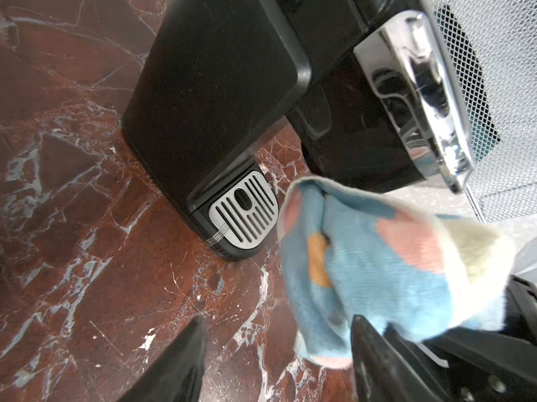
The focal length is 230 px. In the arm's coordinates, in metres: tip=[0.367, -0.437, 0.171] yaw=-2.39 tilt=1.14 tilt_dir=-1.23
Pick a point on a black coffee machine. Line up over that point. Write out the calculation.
Black coffee machine: pixel (343, 64)
Spot straight below the gripper: (160, 332)
Gap right in the picture ≈ 0.000 m
Gap up in the picture ≈ 0.112 m
Picture right, in the arm's axes = (cos(yaw), sin(yaw)) = (cos(-2.39), sin(-2.39)) = (-0.731, -0.683)
Picture up, in the arm's axes = (-sin(yaw), cos(yaw)) = (0.683, -0.731)
Move = gap right × picture right + gap up × picture up = 0.000 × (-0.731, -0.683) + 0.112 × (0.683, -0.731) = (0.076, -0.082) m
Goal = tip + move = (0.367, -0.437) + (0.076, -0.082) = (0.443, -0.519) m
Distance to move = √(0.076² + (-0.082)²) = 0.112 m
Lined up before moving (within 0.02 m)? 0.112 ≥ 0.02, so no
